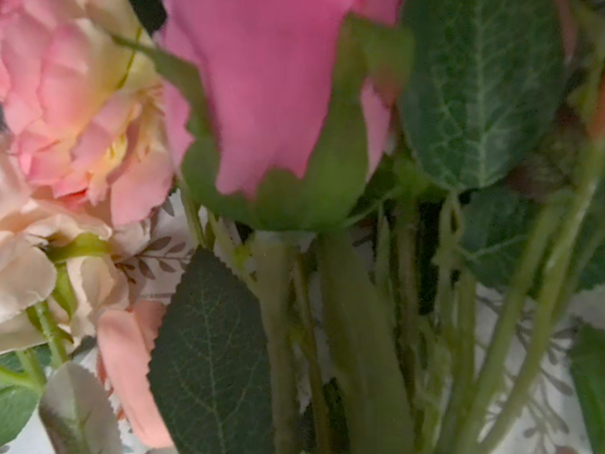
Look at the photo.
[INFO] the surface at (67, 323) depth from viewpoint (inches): 5.8
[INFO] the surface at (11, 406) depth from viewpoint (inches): 6.0
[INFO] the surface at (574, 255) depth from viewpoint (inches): 3.2
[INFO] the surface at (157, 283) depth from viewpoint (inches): 6.3
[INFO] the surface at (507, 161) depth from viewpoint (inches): 3.6
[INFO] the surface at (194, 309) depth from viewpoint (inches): 4.6
